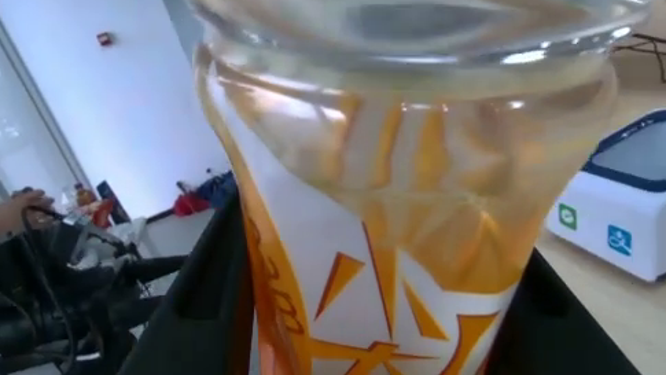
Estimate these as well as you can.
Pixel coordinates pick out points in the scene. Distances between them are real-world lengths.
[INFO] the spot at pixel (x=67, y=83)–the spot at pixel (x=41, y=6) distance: 1.6 feet
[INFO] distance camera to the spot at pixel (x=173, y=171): 10.9 feet
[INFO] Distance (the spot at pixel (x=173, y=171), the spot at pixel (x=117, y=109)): 1.9 feet
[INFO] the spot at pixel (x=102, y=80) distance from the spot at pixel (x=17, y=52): 1.9 feet
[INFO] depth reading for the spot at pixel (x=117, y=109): 10.1 feet
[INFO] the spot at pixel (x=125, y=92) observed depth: 10.0 feet
